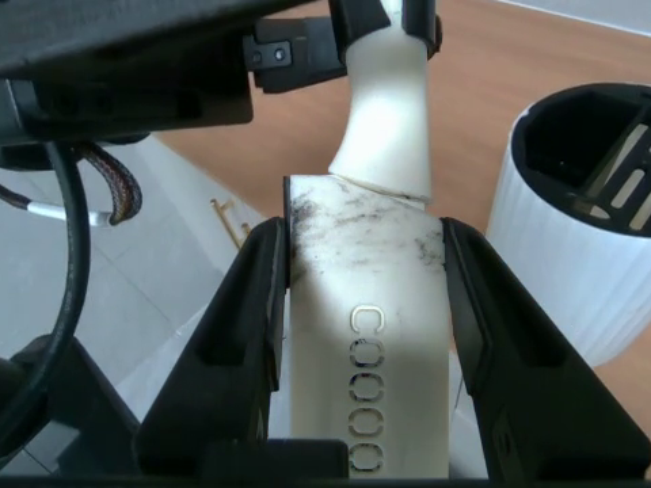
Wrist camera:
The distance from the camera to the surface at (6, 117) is 4.9 inches.
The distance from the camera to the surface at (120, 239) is 42.8 inches.
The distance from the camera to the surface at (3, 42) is 4.3 inches.
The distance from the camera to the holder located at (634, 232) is 10.2 inches.
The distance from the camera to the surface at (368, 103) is 5.8 inches.
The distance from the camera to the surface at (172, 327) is 53.5 inches.
